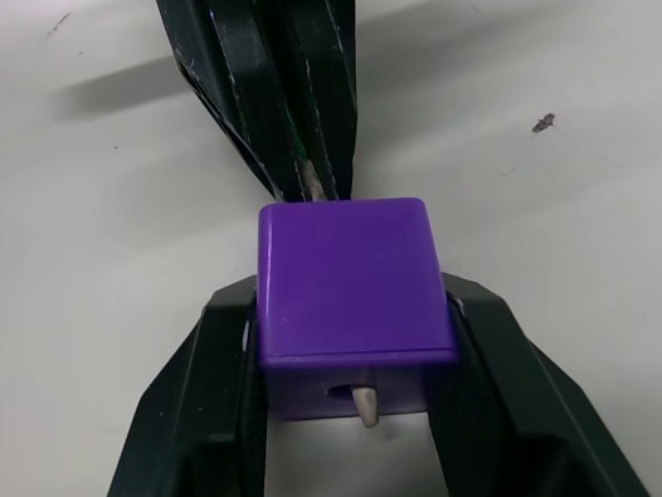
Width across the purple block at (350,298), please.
1.1 in

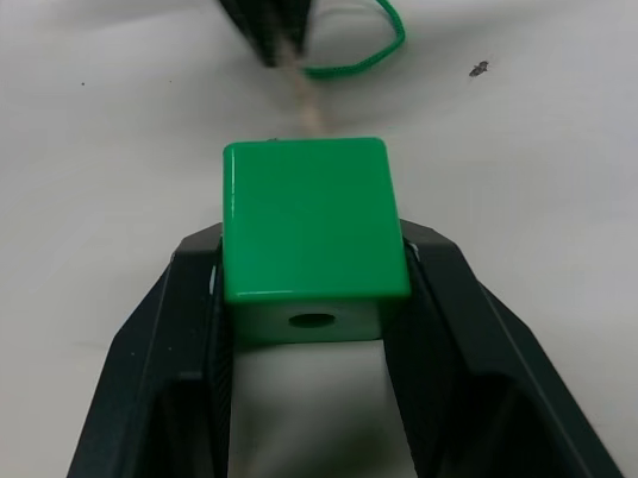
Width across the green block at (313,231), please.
1.0 in

